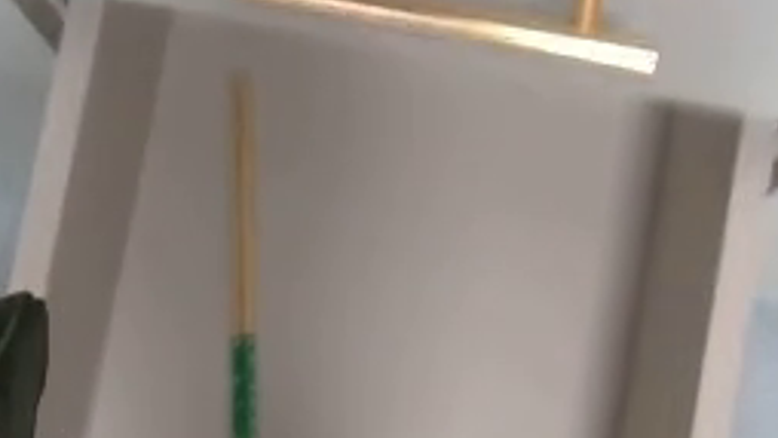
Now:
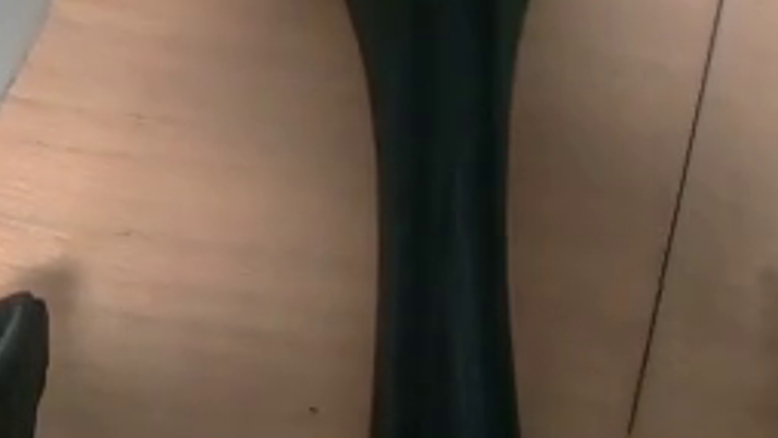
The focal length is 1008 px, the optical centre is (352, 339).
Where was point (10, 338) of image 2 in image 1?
on the gripper
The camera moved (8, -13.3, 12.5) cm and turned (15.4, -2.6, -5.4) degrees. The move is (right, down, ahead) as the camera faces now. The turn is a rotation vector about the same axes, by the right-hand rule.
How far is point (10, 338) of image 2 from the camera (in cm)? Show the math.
In image 1: it moves with the camera, so can't triangulate
Depth ≈ 11.5 cm
